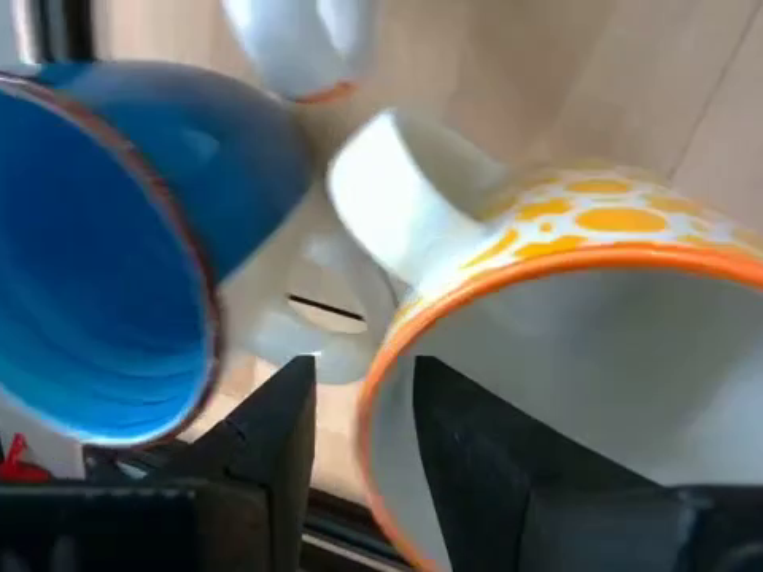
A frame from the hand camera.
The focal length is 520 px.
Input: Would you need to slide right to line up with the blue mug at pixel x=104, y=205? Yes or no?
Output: no
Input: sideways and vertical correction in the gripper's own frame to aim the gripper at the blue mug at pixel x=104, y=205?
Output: 3.0 inches to the left, then 1.1 inches up
